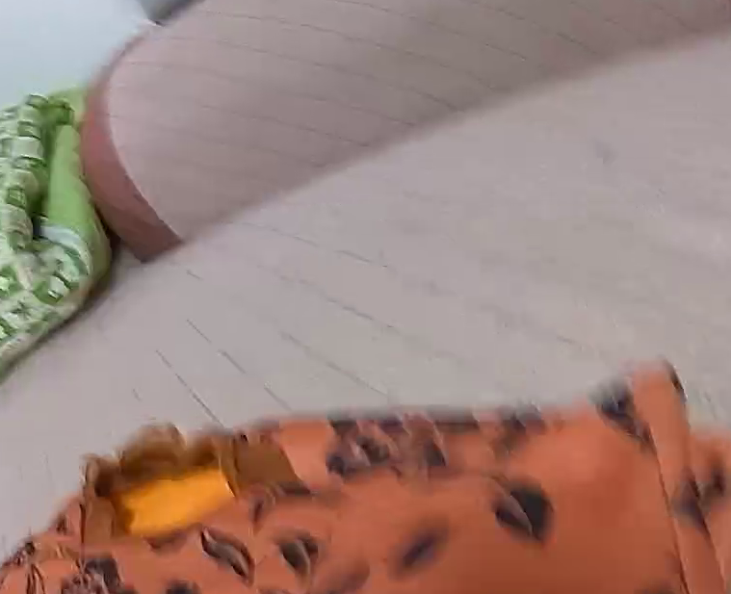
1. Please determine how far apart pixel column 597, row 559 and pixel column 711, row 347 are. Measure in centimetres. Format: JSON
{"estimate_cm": 11.1}
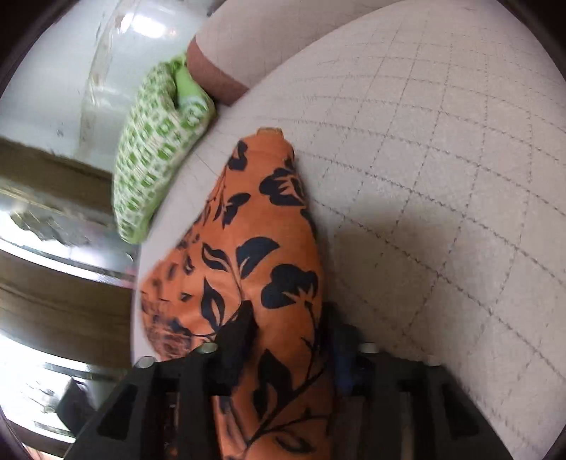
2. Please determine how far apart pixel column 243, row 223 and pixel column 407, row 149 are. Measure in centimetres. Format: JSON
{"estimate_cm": 11.2}
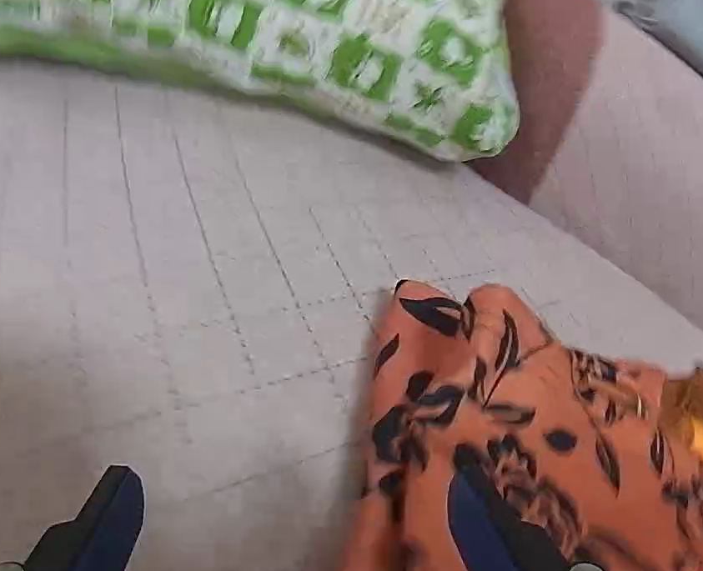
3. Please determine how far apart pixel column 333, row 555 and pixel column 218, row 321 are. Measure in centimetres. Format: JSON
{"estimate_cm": 12.8}
